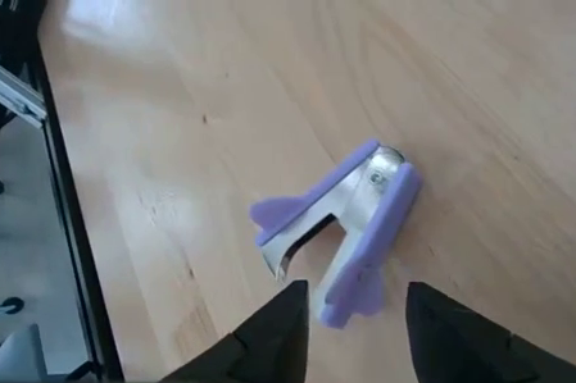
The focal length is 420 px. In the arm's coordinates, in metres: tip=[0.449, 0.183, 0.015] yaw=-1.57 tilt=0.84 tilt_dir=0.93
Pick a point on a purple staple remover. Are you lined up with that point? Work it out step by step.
Purple staple remover: pixel (363, 197)
Where the gripper would land if lowered straight down: (410, 295)
Offset right in the image ≈ -0.009 m
Offset up in the image ≈ 0.030 m
Image right, in the arm's axes = (cos(yaw), sin(yaw)) = (cos(-1.57), sin(-1.57)) = (0.001, -1.000)
Image up, in the arm's axes = (-sin(yaw), cos(yaw)) = (1.000, 0.001)
Move = offset right × image right + offset up × image up = -0.009 × (0.001, -1.000) + 0.030 × (1.000, 0.001) = (0.030, 0.009) m
New position = tip + move = (0.449, 0.183) + (0.030, 0.009) = (0.479, 0.192) m
Length of the move = √(0.030² + 0.009²) = 0.031 m
Lined up (within 0.02 m)? 0.031 ≥ 0.02, so no
